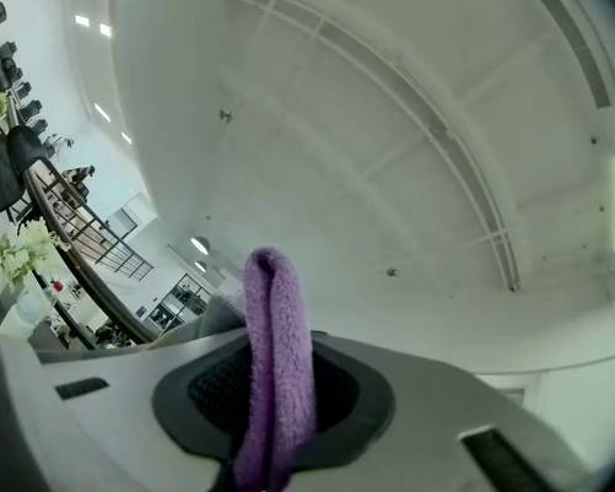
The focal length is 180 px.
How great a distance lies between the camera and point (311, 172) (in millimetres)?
2575

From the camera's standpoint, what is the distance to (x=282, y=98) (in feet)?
6.285

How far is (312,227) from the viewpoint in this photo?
10.996 ft

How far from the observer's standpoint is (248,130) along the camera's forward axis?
2.345 m

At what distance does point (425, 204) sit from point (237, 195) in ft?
10.448

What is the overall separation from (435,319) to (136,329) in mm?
3976

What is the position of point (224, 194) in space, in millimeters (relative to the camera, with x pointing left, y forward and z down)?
(1713, 3460, -1072)

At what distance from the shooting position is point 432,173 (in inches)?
76.28

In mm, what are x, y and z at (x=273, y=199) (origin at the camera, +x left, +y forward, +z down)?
(607, 3194, -841)

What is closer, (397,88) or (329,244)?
(397,88)

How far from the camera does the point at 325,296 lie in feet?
15.560

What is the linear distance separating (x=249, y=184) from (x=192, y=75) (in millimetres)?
1953

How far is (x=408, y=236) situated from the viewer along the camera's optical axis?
267.3cm

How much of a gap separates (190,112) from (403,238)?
146.81 inches

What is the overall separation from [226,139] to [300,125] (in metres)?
1.290

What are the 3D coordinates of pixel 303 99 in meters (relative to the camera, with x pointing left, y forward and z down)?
(-0.010, 1.867, -1.761)

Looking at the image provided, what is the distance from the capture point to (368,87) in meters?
1.550

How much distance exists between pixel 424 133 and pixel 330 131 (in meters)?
1.068

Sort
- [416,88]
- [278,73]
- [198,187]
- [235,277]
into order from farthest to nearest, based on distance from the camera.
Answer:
1. [235,277]
2. [198,187]
3. [278,73]
4. [416,88]

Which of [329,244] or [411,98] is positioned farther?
[329,244]

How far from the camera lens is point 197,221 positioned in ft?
14.777

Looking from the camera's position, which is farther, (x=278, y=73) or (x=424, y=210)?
(x=424, y=210)

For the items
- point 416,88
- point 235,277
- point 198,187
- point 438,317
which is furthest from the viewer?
point 235,277
